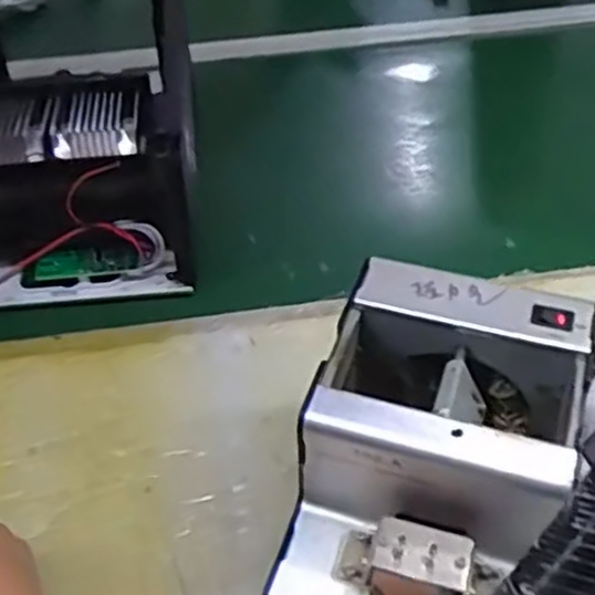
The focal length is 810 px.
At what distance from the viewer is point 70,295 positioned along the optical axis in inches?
24.80

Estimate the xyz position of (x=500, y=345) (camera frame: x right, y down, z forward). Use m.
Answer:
(0.104, 0.025, 0.417)

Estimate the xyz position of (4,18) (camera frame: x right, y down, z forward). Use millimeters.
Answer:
(-356, -340, 978)

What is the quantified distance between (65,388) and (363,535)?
0.831 ft

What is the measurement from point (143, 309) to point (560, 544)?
39.8 centimetres

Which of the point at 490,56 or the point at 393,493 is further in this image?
the point at 490,56

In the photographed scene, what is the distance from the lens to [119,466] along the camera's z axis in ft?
1.679

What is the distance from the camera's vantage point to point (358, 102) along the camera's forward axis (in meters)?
0.877

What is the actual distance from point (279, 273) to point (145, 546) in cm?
26.7

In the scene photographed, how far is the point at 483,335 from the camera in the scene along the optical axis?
16.41 inches

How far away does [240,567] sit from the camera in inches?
18.34

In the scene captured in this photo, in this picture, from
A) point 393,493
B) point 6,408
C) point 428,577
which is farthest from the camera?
point 6,408

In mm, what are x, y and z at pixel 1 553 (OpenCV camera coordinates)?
(-150, 130, 409)

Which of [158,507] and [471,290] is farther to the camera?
[158,507]

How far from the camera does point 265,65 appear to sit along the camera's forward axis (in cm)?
91.7

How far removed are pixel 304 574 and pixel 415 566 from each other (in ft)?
0.189

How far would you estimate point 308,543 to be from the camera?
0.400m

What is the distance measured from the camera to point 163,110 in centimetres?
68.3

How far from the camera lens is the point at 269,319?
61.0cm

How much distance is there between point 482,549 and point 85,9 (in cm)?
89.4

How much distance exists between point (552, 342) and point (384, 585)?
144mm

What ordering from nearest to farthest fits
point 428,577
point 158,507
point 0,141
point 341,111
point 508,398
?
point 428,577 → point 508,398 → point 158,507 → point 0,141 → point 341,111
